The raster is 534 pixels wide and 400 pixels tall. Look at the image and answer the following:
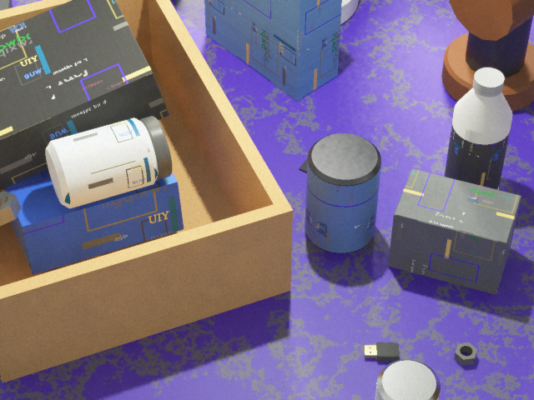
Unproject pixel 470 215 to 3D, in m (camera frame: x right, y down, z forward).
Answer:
(0.201, 0.015, 1.300)

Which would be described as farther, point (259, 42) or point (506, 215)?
point (259, 42)

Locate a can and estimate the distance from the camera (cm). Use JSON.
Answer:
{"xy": [342, 192], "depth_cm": 129.8}

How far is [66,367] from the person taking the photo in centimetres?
126.8

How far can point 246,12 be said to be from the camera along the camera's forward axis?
1517 millimetres

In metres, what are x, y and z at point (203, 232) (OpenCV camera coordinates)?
(-0.060, 0.030, 1.229)

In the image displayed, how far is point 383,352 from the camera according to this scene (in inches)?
50.08

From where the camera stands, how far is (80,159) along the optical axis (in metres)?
1.265

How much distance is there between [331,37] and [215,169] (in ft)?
0.704

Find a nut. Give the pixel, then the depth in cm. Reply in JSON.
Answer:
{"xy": [465, 349], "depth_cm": 128.0}

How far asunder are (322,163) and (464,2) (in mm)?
281

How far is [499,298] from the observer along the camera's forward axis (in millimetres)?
1330

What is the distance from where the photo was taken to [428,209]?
130.5 centimetres

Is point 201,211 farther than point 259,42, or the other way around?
point 259,42

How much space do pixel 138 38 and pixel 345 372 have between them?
0.502 meters

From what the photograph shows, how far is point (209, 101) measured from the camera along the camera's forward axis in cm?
137.0

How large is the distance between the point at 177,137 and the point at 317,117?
16.4cm

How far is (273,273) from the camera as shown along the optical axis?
4.280 ft
